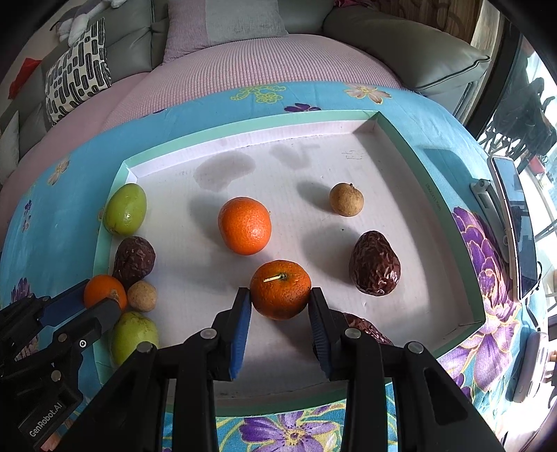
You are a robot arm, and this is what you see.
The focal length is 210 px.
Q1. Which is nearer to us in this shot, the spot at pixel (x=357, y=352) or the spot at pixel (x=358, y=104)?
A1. The spot at pixel (x=357, y=352).

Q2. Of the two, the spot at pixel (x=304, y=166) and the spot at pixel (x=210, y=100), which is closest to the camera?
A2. The spot at pixel (x=304, y=166).

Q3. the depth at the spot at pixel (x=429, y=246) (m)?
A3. Around 0.150 m.

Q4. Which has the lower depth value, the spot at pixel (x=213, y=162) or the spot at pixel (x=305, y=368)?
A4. The spot at pixel (x=305, y=368).

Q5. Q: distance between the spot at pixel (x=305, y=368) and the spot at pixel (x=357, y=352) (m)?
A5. Around 0.071 m.

